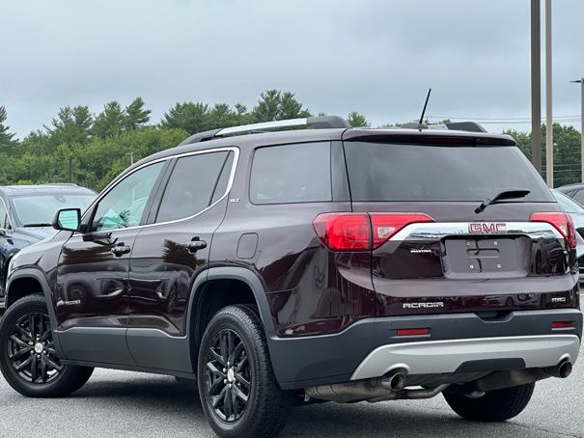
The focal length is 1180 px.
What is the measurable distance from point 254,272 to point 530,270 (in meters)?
1.53

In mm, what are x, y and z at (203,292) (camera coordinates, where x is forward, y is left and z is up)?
(7086, 534, -444)

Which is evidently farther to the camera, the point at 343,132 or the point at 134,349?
the point at 134,349

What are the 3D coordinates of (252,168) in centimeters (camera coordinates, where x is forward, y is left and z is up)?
(704, 24, 30)

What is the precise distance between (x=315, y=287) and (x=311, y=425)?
1.56 m

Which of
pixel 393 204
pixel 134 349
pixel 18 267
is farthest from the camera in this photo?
pixel 18 267

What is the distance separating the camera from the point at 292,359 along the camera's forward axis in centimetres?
627

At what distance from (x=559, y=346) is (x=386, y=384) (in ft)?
3.55

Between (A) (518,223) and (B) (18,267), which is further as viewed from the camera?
(B) (18,267)

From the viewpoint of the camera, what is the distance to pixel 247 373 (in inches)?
262

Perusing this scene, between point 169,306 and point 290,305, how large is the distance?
1247 millimetres

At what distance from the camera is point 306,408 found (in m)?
8.23

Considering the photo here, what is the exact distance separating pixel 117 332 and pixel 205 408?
44.3 inches

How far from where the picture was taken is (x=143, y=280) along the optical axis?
758 cm

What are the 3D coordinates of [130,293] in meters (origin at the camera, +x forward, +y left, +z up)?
(7.73, 1.06, -0.49)

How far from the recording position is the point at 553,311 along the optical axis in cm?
653

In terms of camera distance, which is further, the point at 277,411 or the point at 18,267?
the point at 18,267

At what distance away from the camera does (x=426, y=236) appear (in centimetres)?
627

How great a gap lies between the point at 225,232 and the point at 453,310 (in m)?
1.48

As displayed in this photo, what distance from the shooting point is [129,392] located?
9094 millimetres

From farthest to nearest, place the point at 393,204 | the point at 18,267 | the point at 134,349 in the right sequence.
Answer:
the point at 18,267
the point at 134,349
the point at 393,204

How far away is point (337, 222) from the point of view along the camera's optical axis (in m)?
6.19

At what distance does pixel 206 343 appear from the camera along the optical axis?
22.7ft
